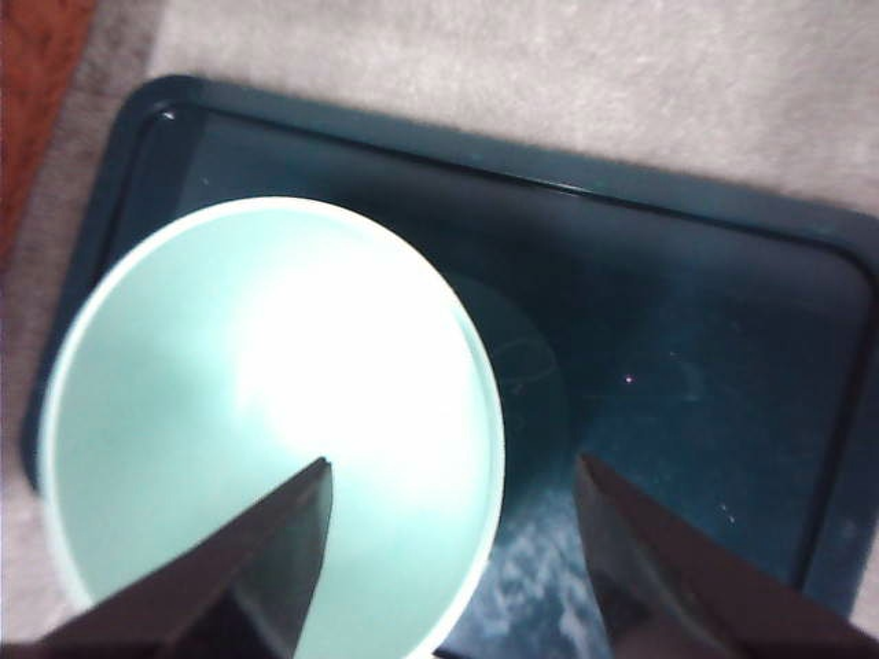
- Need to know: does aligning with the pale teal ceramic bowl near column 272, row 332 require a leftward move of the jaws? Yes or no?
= Yes
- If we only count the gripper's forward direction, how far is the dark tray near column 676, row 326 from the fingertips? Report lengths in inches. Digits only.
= 2.3
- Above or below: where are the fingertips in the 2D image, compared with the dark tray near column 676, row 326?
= Below
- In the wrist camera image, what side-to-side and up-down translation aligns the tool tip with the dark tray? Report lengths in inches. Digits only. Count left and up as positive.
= (-2.5, 0.4)
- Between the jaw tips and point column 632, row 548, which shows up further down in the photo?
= Point column 632, row 548
